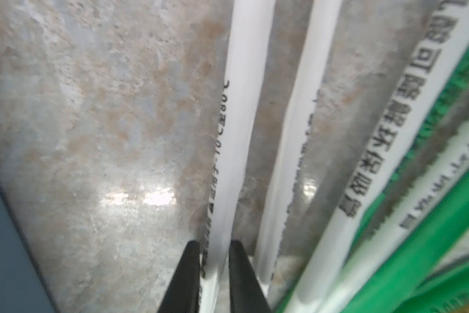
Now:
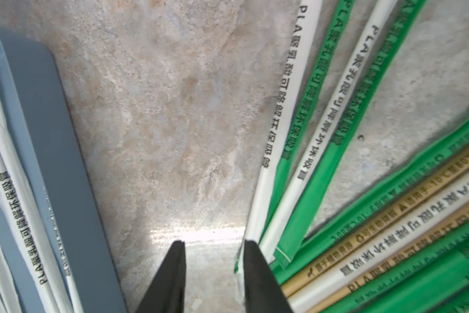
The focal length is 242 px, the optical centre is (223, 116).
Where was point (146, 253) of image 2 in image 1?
[117, 312]
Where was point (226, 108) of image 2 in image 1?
[277, 91]
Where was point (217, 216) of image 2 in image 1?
hidden
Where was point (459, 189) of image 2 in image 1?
out of view
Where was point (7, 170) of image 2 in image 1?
out of view
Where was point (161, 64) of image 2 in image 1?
out of view
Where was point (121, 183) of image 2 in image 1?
[67, 211]
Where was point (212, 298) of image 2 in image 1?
out of view
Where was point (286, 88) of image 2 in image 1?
[422, 62]
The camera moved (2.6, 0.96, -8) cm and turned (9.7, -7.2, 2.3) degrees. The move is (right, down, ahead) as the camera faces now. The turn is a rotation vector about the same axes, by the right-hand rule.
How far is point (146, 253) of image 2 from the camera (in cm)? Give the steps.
Same point in image 1: (117, 312)
Lens distortion: small, but non-square pixels can throw off triangulation
Estimated depth ~ 18.2 cm
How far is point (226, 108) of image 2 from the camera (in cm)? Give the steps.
Same point in image 1: (277, 91)
Lens distortion: small
Corrected for the turn = (277, 91) rotated by (-9.7, 7.2, -2.3) degrees = (310, 129)
Shift in x = 310 - 226 = 84 px
Pixels from centre = 310 - 223 = 87 px
Depth = (focal length * move right - pixels from centre * move ahead) / shift = (242 * 2.6 - 87 * (-8)) / 84 = (629.2 - (-696)) / 84 = 1325.2 / 84 = 15.8 cm
